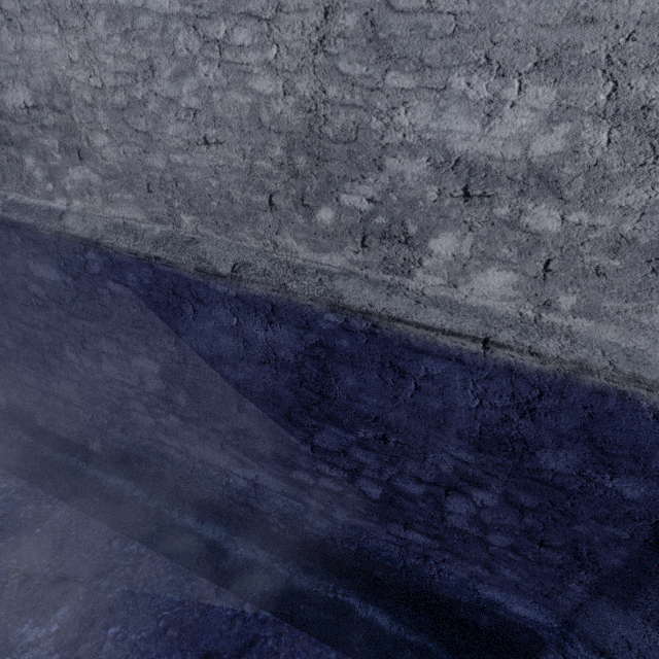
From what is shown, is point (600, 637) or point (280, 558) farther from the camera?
point (280, 558)

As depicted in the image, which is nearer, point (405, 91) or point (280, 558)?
point (405, 91)

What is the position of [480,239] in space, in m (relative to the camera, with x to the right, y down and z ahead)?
(0.81, -0.48, 1.77)

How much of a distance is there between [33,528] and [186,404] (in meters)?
1.68

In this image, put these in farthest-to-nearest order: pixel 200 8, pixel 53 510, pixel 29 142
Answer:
pixel 53 510 > pixel 29 142 > pixel 200 8

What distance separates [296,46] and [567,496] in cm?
296

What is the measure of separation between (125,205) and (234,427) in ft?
6.27

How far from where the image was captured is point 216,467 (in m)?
3.02

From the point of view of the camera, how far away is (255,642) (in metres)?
2.36

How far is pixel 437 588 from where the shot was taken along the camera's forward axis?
2.52 metres

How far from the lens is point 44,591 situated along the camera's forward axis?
242cm

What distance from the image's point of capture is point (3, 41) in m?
2.36

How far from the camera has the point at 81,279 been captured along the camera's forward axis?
2658 millimetres

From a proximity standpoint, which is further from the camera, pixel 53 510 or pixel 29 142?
pixel 53 510

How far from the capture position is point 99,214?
2559 millimetres

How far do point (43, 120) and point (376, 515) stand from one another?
12.9 feet

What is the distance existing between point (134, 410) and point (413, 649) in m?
3.00

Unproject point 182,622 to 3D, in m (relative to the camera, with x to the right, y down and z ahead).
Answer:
(-1.07, 2.13, 2.39)

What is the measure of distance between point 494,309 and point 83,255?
2957 mm

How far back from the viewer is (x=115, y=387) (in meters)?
3.04

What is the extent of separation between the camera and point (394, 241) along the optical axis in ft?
6.30

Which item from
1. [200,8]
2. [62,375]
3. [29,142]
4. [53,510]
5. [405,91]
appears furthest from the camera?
[62,375]

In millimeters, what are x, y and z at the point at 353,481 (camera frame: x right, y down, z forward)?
(183, 1150, 2494)
